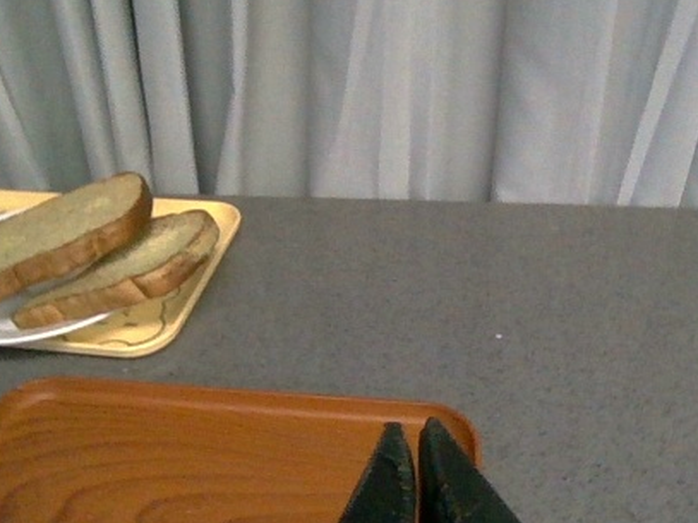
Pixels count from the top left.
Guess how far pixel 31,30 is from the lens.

approx. 26 in

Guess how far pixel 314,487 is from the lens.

approx. 15 in

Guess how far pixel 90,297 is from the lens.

approx. 19 in

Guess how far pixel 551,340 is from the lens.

approx. 20 in

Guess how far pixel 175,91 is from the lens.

approx. 26 in

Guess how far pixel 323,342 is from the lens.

approx. 20 in

